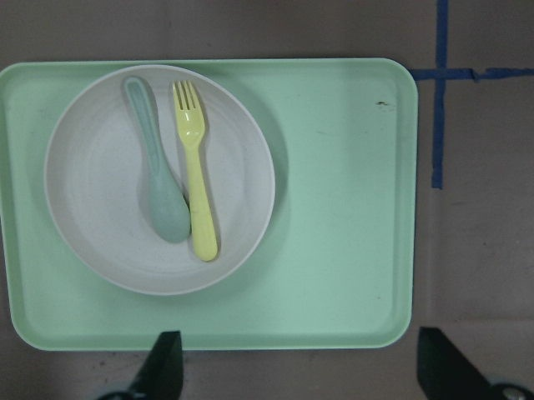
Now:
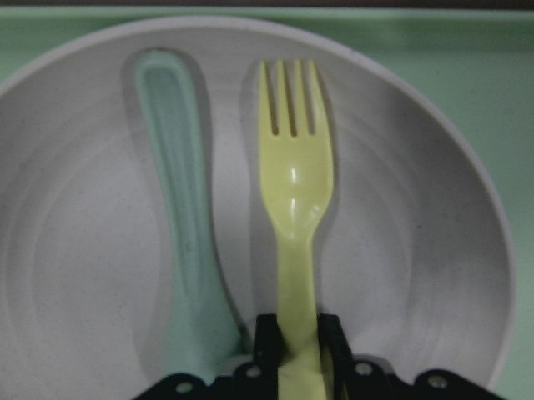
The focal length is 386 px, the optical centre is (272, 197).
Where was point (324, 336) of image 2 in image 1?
on the gripper
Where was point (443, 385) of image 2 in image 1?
on the gripper
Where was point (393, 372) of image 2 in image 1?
on the gripper
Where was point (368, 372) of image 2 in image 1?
on the gripper
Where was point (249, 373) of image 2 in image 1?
on the gripper
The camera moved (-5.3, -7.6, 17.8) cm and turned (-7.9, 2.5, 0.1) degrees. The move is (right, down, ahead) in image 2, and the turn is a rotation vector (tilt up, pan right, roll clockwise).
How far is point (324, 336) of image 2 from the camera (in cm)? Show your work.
Same point in image 1: it moves with the camera, so can't triangulate
Estimated depth ≈ 14.2 cm
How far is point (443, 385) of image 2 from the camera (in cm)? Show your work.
Same point in image 1: it moves with the camera, so can't triangulate
Estimated depth ≈ 10.3 cm
